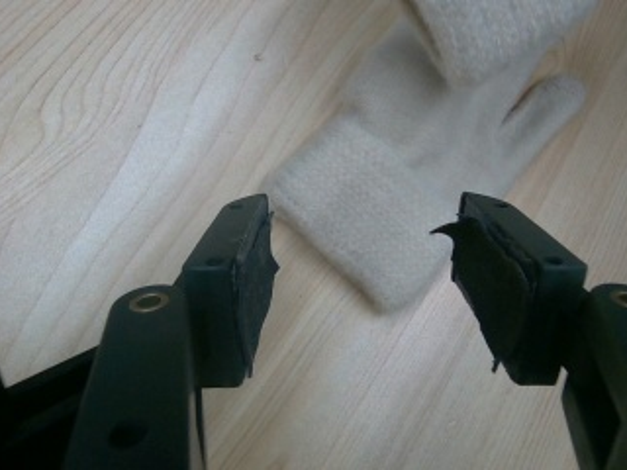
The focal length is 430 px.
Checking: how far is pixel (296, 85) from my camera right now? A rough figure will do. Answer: ~0.20 m
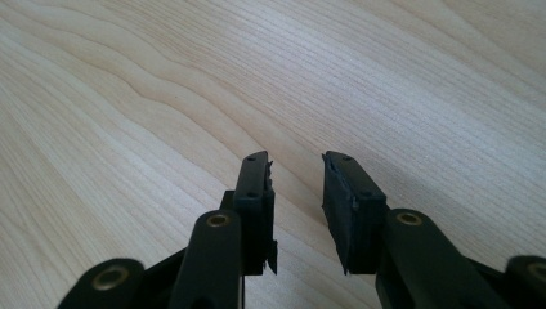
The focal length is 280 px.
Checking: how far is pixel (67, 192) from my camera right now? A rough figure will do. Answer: ~0.17 m
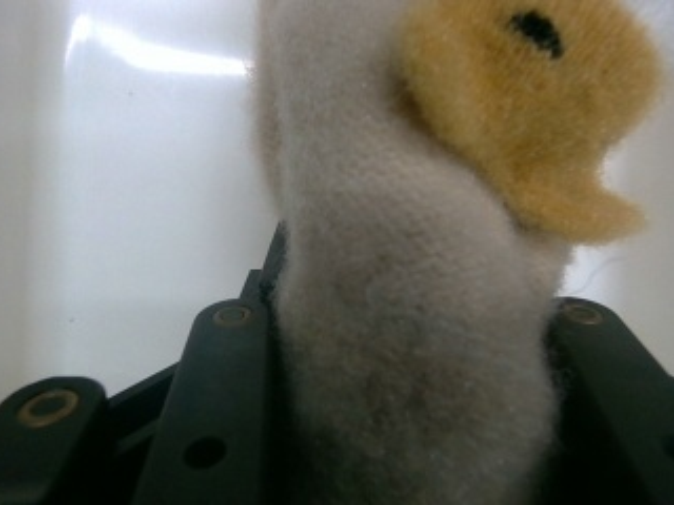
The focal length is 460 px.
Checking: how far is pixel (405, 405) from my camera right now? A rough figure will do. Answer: ~0.06 m
